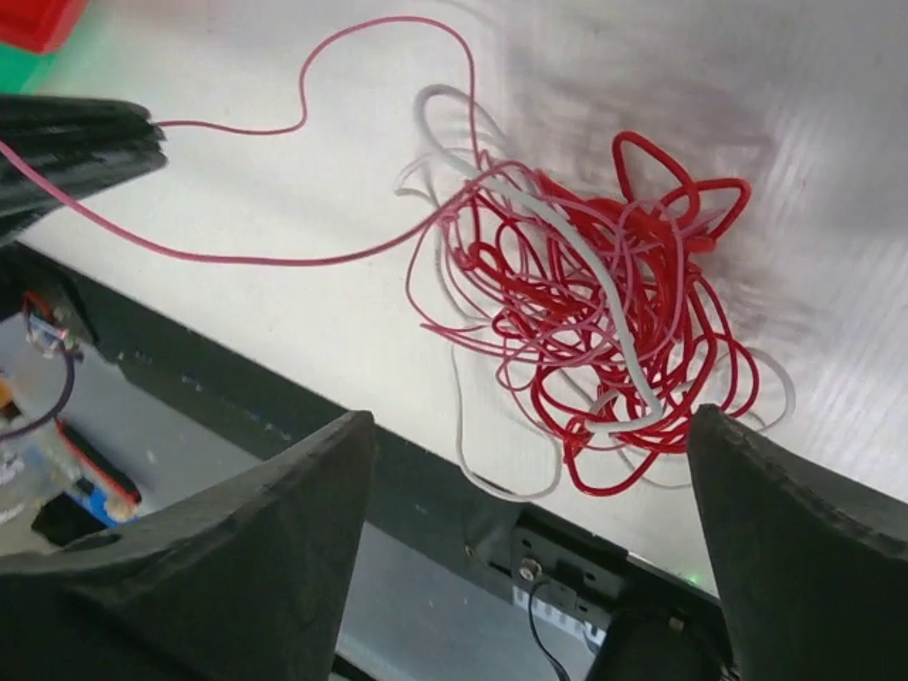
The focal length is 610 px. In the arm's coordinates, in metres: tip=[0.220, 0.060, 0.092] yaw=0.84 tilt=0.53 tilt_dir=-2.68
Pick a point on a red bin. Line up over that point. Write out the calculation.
Red bin: at (33, 34)
Spot straight below the gripper: (640, 257)
Gap right in the picture ≈ -0.245 m
Gap up in the picture ≈ 0.049 m
Picture right, in the arm's axes = (cos(yaw), sin(yaw)) = (cos(0.84), sin(0.84)) = (0.667, 0.745)
Picture up, in the arm's axes = (-sin(yaw), cos(yaw)) = (-0.745, 0.667)
Move = gap right · picture right + gap up · picture up = -0.245 · (0.667, 0.745) + 0.049 · (-0.745, 0.667) = (-0.200, -0.150) m
Goal = tip + move = (0.220, 0.060) + (-0.200, -0.150) = (0.020, -0.090) m
Length of the move = √((-0.200)² + (-0.150)²) = 0.250 m
Lined up before the move (within 0.02 m)? 0.250 ≥ 0.02, so no
